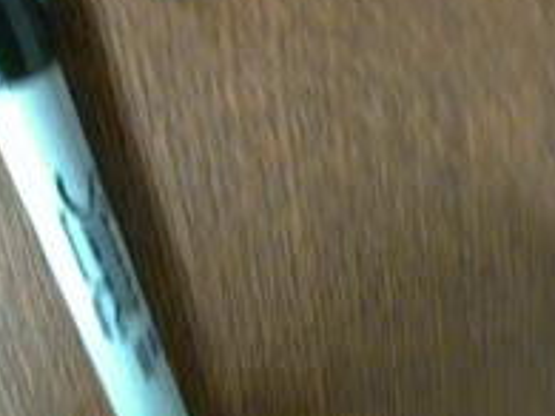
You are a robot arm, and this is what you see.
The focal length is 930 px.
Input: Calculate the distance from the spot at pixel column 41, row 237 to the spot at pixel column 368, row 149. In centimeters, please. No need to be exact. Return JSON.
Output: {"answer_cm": 6}
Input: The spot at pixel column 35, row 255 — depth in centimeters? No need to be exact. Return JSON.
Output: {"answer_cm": 15}
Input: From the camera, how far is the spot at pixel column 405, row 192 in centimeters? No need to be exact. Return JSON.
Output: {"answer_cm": 16}
